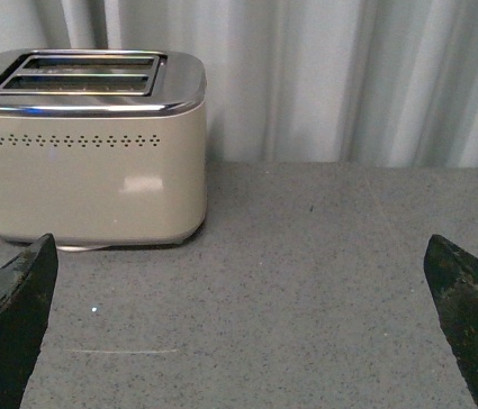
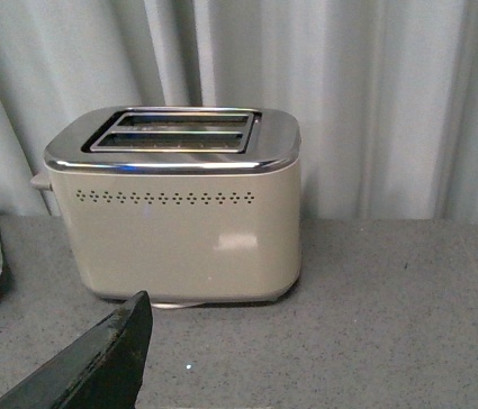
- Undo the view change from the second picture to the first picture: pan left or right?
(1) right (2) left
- 2
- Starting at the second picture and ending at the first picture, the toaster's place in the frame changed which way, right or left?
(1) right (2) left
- 2
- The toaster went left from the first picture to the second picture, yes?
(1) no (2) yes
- 1
